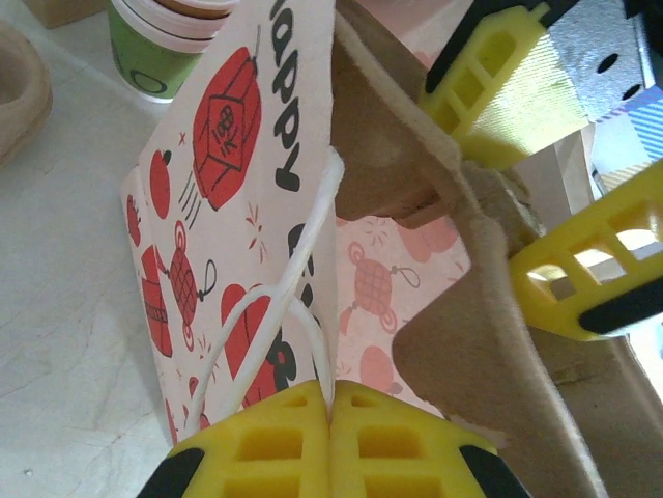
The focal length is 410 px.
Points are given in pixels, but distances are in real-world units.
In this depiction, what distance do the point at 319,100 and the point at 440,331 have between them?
2.37 inches

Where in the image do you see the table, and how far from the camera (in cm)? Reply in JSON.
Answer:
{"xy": [62, 312], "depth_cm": 28.6}

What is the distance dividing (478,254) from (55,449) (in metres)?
0.32

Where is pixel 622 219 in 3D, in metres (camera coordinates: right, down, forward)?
(0.061, -0.006, 0.082)

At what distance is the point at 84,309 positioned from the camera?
29.3 cm

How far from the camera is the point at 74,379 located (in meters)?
0.28

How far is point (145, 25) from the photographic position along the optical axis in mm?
234

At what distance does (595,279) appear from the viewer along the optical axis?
87 mm

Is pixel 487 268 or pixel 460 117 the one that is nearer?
pixel 487 268

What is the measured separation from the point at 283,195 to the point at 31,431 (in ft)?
0.92

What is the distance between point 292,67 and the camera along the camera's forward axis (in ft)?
0.32

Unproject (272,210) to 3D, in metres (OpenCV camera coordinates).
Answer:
(-0.014, -0.011, 0.110)

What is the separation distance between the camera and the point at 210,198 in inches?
6.03

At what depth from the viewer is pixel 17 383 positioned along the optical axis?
26.8cm

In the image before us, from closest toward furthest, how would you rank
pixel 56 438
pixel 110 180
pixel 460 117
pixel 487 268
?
pixel 487 268
pixel 460 117
pixel 56 438
pixel 110 180

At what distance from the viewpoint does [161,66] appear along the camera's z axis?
0.28m

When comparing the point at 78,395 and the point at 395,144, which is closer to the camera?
the point at 395,144

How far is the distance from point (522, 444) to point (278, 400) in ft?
0.17

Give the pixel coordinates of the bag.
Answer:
(233, 208)
